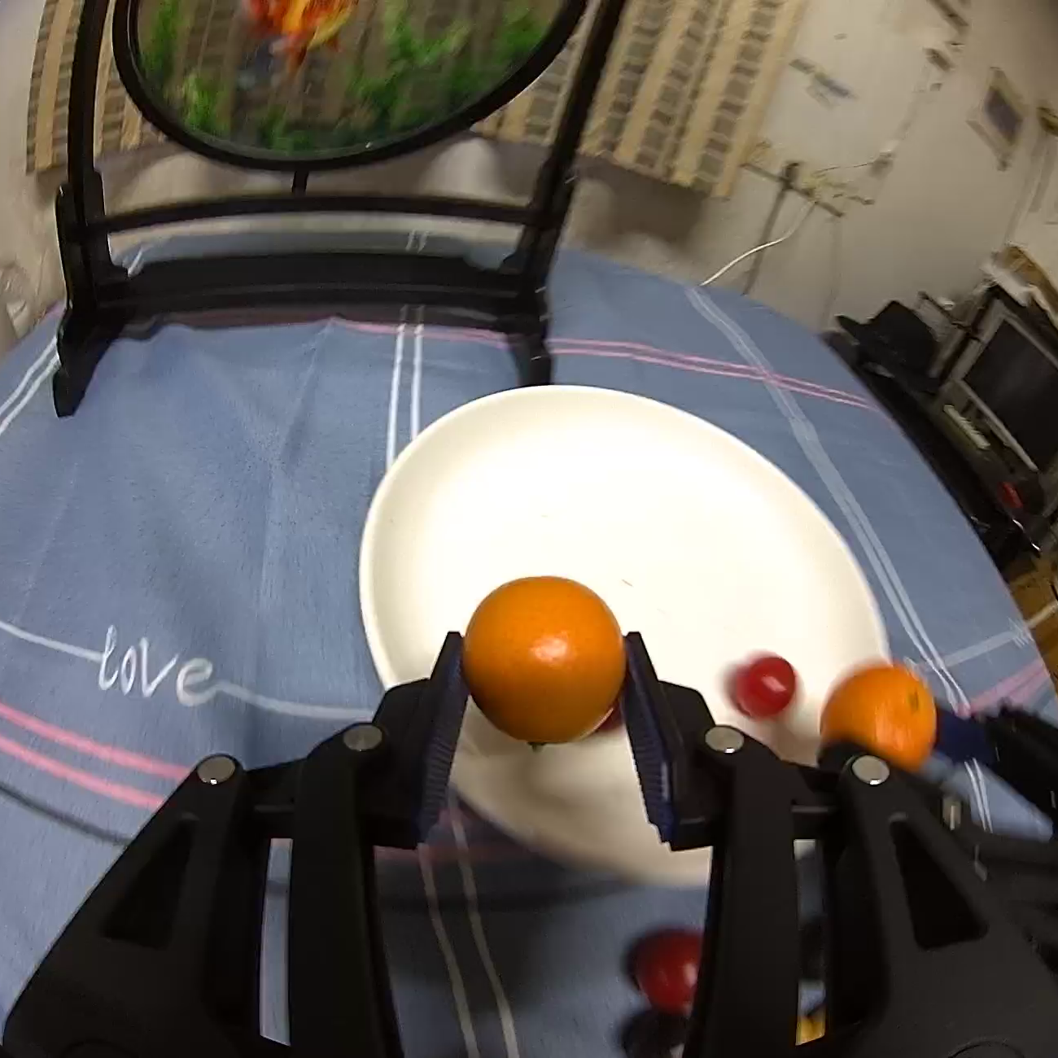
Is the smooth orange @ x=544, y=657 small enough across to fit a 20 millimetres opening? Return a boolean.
False
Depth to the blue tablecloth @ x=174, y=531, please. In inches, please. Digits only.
7.3
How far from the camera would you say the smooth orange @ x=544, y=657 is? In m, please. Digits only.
0.096
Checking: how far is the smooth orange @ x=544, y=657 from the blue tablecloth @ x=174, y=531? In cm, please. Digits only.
19.3
